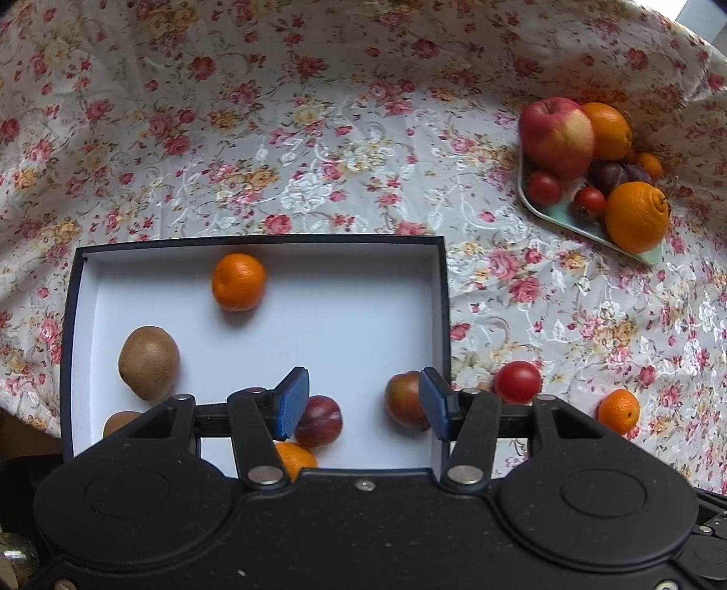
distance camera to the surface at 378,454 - 8.8 inches
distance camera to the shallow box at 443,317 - 8.5 inches
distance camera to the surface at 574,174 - 9.8 inches
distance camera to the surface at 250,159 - 11.6 inches
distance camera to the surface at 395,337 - 9.6 inches
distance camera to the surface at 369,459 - 8.8 inches
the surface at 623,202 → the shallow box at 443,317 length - 7.9 inches
